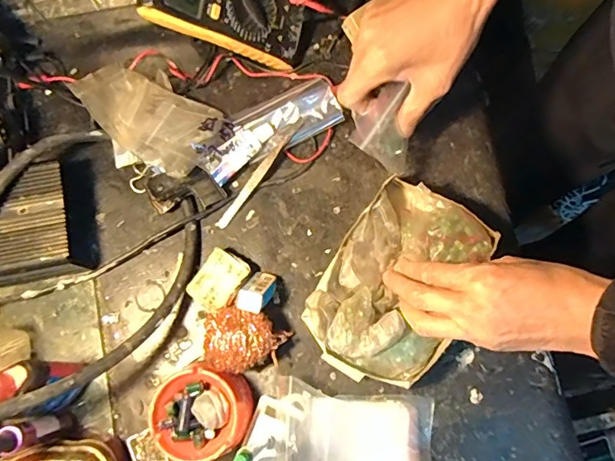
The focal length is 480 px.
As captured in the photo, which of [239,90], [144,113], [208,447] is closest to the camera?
[208,447]

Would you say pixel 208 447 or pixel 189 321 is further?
pixel 189 321

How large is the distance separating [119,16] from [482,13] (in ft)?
1.337

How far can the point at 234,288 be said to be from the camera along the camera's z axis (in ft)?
1.539

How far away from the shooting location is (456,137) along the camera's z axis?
523 mm

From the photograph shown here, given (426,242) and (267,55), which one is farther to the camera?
(267,55)

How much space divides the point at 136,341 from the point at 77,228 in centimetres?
15.3

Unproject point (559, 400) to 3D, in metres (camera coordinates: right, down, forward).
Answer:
(0.243, 0.164, 0.467)

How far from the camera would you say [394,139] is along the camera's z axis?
18.71 inches

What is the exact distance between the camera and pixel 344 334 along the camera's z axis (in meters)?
0.418

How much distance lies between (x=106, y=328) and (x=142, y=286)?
53 mm

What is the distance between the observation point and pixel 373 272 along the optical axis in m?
0.449

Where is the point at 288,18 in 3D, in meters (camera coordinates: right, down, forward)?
(-0.019, -0.223, 0.510)

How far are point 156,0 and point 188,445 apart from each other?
0.396 metres

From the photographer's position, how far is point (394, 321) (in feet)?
1.384

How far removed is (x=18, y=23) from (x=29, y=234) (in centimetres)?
27.3

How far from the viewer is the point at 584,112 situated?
613 millimetres

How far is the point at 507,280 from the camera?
0.362m

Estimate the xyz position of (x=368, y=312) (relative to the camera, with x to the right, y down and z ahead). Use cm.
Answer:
(5.5, 7.3, 43.1)

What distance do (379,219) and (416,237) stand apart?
3.9 centimetres

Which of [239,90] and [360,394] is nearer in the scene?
[360,394]

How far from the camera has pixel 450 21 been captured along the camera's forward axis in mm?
377

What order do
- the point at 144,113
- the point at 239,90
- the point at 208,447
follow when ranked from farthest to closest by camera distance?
the point at 239,90 → the point at 144,113 → the point at 208,447
